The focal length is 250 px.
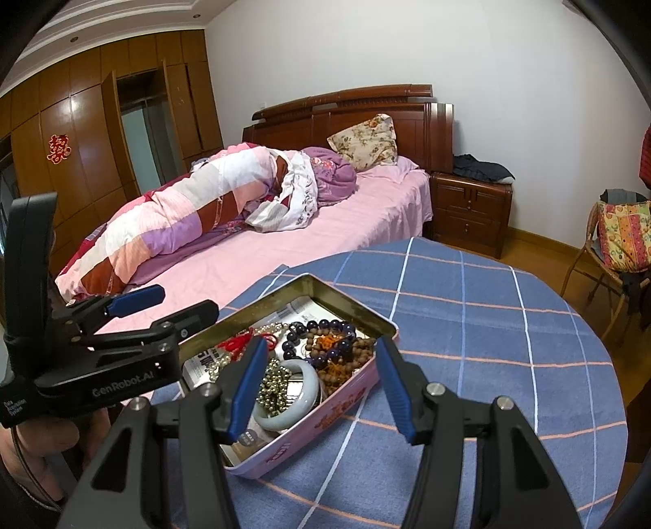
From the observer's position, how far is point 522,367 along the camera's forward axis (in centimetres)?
19.2

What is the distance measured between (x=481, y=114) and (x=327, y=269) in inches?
68.60

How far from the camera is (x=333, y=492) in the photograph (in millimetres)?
145

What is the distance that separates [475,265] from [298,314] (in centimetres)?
28.2

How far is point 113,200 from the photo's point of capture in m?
1.894

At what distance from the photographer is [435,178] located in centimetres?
132.1

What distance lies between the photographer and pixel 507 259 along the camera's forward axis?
128.0 centimetres

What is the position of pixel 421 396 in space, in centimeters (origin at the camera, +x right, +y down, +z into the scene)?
(3.5, 4.0, 7.2)

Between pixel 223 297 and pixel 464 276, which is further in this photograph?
pixel 223 297

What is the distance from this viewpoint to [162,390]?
0.234 m

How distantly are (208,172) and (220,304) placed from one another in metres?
0.529

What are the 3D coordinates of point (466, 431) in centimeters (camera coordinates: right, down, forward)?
(5.0, 5.1, 6.0)

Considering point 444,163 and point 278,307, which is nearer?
point 278,307

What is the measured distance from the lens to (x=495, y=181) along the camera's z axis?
3.785ft

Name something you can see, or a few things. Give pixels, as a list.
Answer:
- tall brown wardrobe (92, 133)

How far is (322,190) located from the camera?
1.051m

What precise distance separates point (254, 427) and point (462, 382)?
0.208m

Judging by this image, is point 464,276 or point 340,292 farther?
point 464,276
